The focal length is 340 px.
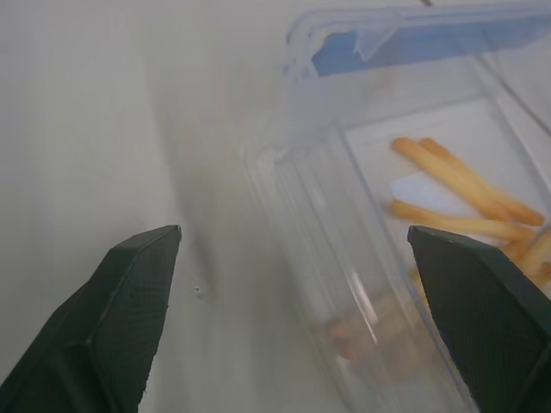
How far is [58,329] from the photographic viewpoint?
0.057m

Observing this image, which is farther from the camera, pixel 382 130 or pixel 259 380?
pixel 382 130

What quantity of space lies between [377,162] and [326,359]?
0.093m

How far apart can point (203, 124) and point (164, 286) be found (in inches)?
2.95

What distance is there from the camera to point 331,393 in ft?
0.388

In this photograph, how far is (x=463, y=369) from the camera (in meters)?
0.073

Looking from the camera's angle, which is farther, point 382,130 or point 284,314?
point 382,130

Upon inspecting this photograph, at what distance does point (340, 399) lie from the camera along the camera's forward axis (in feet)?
0.389

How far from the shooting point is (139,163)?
12.5 centimetres

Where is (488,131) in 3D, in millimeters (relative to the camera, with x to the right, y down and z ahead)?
(126, -45, 199)

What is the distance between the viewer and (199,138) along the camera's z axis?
0.445 ft

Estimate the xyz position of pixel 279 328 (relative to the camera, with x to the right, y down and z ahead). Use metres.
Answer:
(0.001, 0.043, 0.121)

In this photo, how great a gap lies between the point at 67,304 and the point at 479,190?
0.179 m

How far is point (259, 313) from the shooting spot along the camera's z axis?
0.120 meters

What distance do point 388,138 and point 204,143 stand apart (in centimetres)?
9.3

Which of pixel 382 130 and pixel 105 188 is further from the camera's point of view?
pixel 382 130

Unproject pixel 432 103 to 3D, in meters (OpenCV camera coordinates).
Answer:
(0.088, -0.058, 0.189)

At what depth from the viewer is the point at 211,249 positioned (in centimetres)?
12.2

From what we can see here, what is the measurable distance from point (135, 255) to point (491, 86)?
0.232 metres

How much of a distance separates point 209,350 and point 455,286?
0.253 feet

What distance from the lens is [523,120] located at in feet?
0.683
